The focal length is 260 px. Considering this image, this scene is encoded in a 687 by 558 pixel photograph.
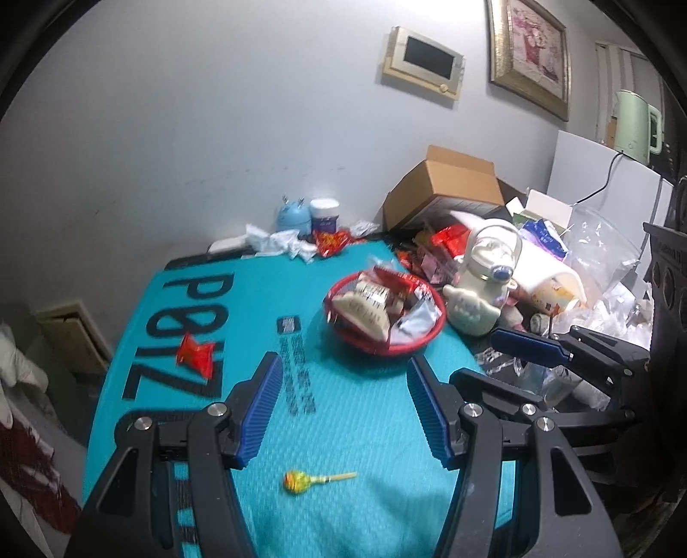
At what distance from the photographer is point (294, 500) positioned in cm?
21.0

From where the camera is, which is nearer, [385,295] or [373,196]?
[385,295]

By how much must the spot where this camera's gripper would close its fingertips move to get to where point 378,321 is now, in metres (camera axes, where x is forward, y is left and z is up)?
(0.177, -0.043, -0.001)

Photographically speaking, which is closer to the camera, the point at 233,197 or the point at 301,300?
the point at 301,300

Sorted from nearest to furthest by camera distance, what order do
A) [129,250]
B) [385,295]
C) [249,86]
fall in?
[385,295] < [249,86] < [129,250]

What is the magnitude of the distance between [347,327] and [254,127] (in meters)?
0.51

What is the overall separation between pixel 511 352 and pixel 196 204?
2.265 feet

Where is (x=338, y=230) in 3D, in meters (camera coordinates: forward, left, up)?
(0.678, 0.011, 0.157)

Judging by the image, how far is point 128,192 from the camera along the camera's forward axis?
0.48 metres

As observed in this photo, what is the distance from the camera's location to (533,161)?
2.425 feet

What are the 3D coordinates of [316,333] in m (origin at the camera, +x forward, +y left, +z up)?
(0.416, 0.041, -0.068)

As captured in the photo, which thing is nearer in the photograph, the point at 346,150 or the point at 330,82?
the point at 330,82

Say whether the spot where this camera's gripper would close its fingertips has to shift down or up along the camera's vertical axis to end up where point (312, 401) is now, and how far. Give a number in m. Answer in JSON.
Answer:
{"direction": "down", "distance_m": 0.107}

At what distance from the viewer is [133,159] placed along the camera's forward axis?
440 mm

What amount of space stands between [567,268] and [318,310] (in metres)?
0.45

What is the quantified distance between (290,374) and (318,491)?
168 millimetres

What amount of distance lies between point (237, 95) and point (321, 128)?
8.82 inches

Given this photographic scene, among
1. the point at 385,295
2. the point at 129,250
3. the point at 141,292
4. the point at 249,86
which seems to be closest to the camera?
the point at 385,295

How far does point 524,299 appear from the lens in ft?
1.49

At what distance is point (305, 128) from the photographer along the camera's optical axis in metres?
0.54

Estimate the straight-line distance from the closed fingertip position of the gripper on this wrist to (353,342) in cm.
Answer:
20.2

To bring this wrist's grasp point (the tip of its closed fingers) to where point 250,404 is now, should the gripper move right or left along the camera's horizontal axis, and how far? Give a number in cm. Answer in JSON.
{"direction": "left", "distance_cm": 3.1}

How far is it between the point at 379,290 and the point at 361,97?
1.700ft

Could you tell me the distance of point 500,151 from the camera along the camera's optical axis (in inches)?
27.22

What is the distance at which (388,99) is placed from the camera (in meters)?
0.54

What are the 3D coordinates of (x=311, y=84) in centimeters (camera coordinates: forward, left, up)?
(47.8, 7.2, 48.3)

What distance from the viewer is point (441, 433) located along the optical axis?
0.231 ft
